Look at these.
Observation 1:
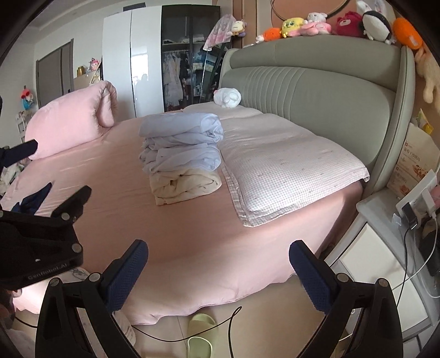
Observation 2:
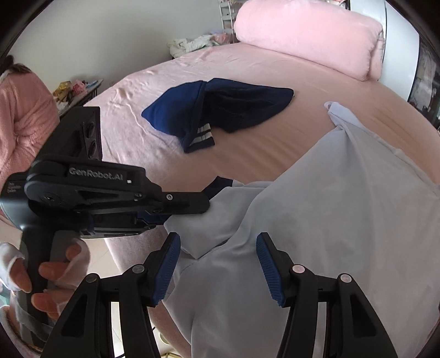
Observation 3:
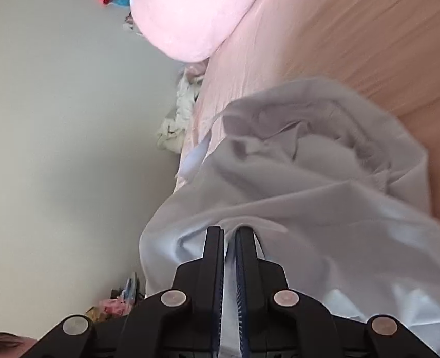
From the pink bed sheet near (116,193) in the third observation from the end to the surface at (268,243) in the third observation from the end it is 0.43 m.
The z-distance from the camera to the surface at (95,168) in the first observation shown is 0.56 m.
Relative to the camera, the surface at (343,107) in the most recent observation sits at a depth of 0.18 m.
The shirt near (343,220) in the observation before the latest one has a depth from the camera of 0.13 m.
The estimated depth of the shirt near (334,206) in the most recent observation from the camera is 0.13 m.
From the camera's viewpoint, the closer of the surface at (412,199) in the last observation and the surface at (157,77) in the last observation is the surface at (412,199) in the last observation.
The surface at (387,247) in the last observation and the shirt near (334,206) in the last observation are 0.03 m apart.
